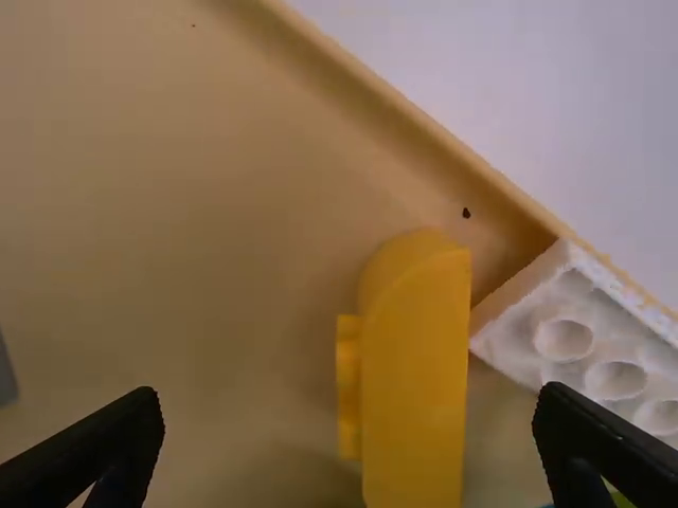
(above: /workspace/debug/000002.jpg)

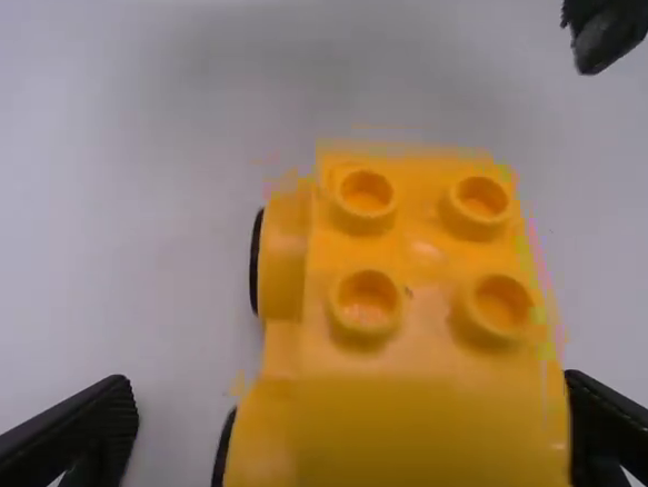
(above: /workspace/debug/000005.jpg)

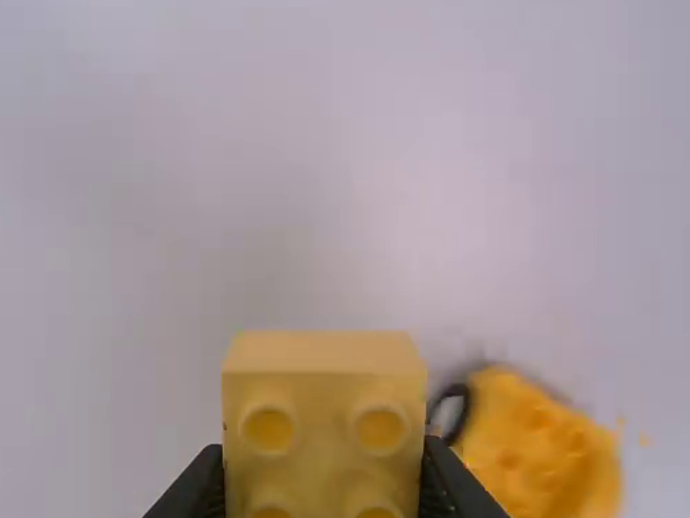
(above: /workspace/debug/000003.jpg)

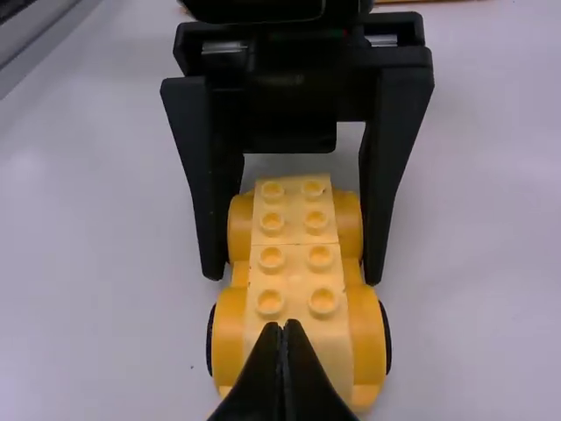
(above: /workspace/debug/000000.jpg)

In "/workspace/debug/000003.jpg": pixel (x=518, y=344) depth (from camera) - 19.3 cm
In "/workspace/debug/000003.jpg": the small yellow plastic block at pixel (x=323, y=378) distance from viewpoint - 8.7 cm
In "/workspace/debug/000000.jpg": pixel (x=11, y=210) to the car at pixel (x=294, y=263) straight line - 17.9 cm
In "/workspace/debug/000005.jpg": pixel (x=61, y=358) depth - 11.0 cm
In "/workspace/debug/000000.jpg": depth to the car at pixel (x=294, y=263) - 11.6 cm
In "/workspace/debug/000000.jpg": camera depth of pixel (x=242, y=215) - 13.6 cm
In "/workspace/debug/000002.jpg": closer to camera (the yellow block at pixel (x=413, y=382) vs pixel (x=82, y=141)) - the yellow block at pixel (x=413, y=382)
